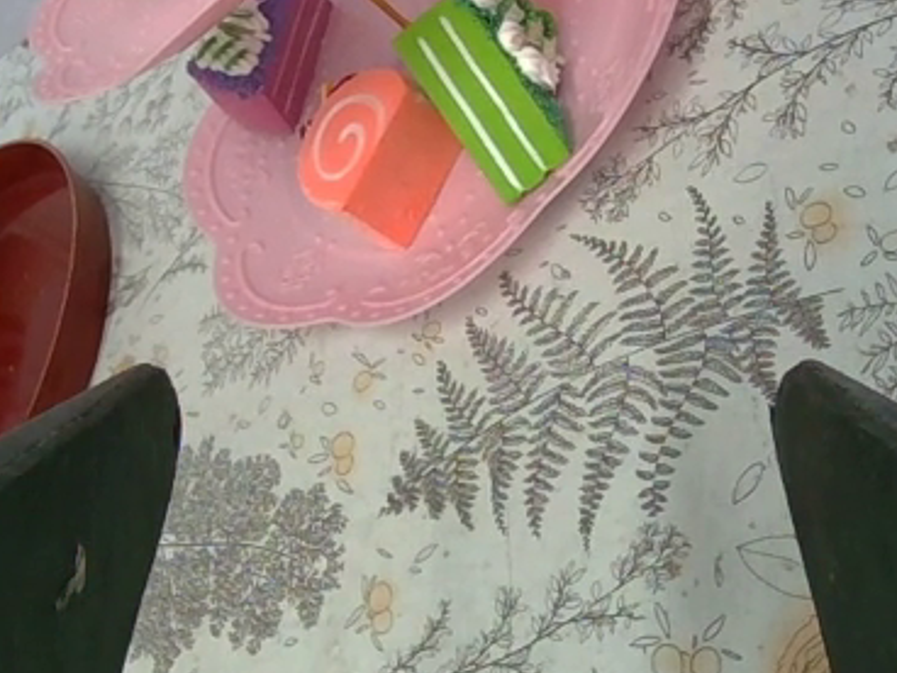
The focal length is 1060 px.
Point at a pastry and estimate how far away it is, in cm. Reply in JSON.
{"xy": [259, 52], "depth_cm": 45.4}
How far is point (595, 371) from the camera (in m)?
0.317
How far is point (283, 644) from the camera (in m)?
0.353
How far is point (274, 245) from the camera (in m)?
0.436
